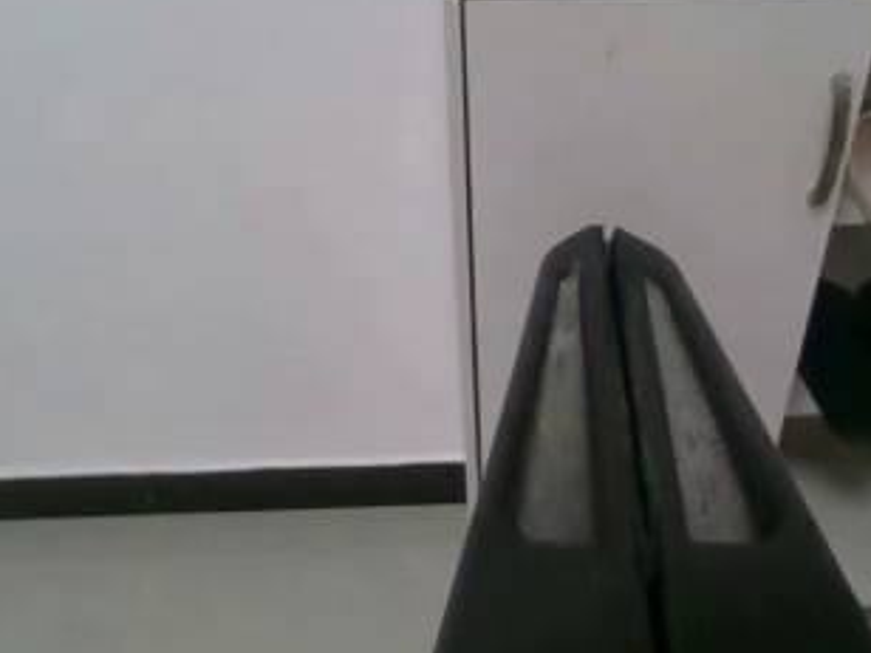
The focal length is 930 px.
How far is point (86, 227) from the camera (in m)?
0.862
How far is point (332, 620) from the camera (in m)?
1.006
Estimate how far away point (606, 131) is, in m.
0.536
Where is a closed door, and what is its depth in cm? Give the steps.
Position in the image: (663, 204)
Edges: (469, 229), (831, 225)
Span in pixels = sqrt((831 - 469)**2 + (229 - 225)**2) = 362 px
True span ~ 22.9 cm
Distance from the camera = focal length * true span / span in pixels = 930 * 22.9 / 362 = 58.8 cm
